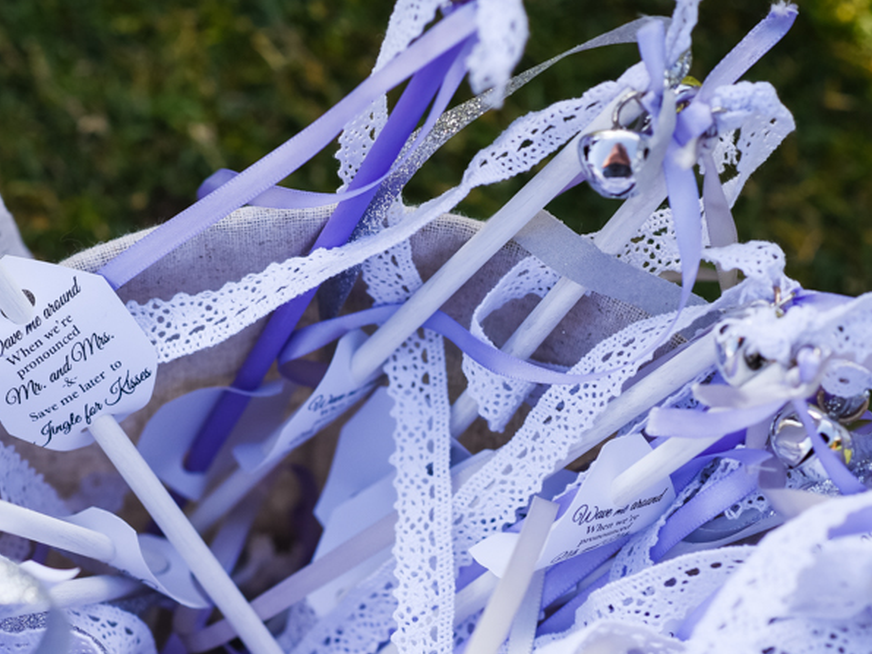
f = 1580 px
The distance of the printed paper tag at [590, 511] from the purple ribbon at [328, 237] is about 10.1 cm.
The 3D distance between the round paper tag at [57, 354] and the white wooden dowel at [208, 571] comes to 7.4 cm.
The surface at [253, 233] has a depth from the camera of 43.6 cm.
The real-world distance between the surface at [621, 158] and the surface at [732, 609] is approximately 10.7 cm.
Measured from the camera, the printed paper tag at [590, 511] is 40.6 cm away.
